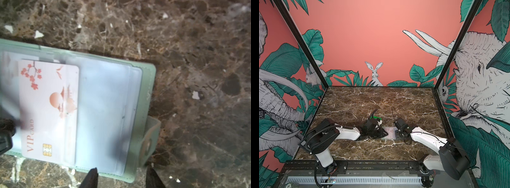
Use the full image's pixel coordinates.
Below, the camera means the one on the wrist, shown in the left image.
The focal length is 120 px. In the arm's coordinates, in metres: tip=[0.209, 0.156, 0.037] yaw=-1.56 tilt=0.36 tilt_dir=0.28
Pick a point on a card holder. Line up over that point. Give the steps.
Card holder: at (144, 86)
Where the gripper would land: (121, 159)
Error right in the picture ≈ 0.019 m
Error up in the picture ≈ 0.064 m
Picture right, in the arm's axes = (cos(yaw), sin(yaw)) = (cos(-1.56), sin(-1.56)) = (0.011, -1.000)
Picture up, in the arm's axes = (-sin(yaw), cos(yaw)) = (1.000, 0.011)
Move = error right * picture right + error up * picture up = 0.019 * (0.011, -1.000) + 0.064 * (1.000, 0.011) = (0.064, -0.018) m
Target = tip + move = (0.209, 0.156) + (0.064, -0.018) = (0.273, 0.138) m
Distance to move = sqrt(0.064^2 + (-0.018)^2) = 0.066 m
Lined up already (within 0.02 m)? 0.066 >= 0.02, so no
